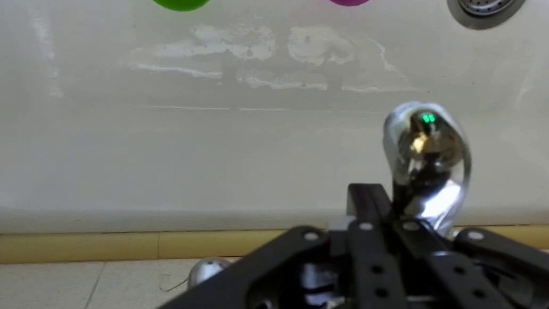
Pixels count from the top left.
Q: Range to the point at [136, 183]? [centimeters]
A: 43.3 cm.
Q: From the camera's point of view, is the point at [339, 125] more than 20 cm away?
A: Yes.
Q: Find the difference in distance from the camera, the point at [423, 188] versus the point at [502, 282]. [centimeters]
A: 2.7 cm.
Q: How far does the camera sit from the point at [337, 274]? [centimeters]
A: 12.1 cm.
Q: What's the distance from my viewpoint to the point at [42, 147]? [centimeters]
A: 45.1 cm.
Q: 93 cm: is the point at [96, 67] farther than that from the camera?
A: No.
